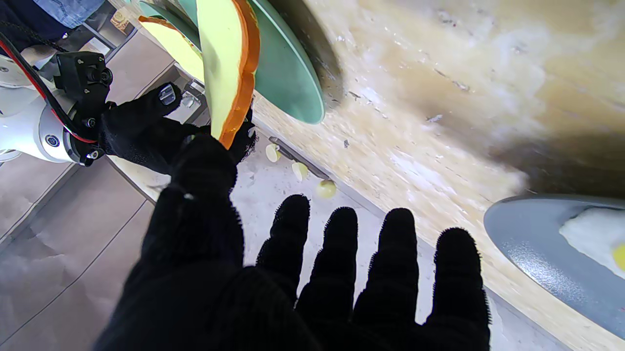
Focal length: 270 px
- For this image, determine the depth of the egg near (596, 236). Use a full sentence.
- In this image, the depth of the egg near (596, 236) is roughly 5.2 inches.
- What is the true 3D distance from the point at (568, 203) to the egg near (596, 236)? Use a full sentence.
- The vector from the point at (568, 203) to the egg near (596, 236) has a length of 1.1 inches.
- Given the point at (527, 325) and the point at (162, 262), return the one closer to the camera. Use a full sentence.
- In this photo, of the point at (527, 325) and the point at (162, 262), the one closer to the camera is the point at (162, 262).
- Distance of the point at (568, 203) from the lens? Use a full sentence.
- Measured from the camera, the point at (568, 203) is 5.0 inches away.
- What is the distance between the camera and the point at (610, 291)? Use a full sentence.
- The camera sees the point at (610, 291) at a depth of 6.4 inches.
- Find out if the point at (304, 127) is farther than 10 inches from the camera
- yes
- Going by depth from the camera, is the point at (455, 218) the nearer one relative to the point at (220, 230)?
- no
